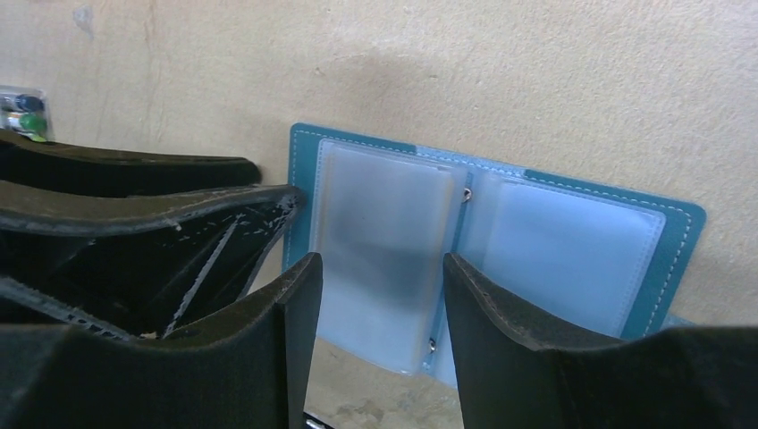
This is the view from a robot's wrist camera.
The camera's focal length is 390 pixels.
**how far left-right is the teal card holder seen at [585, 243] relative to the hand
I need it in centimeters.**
7.4 cm to the right

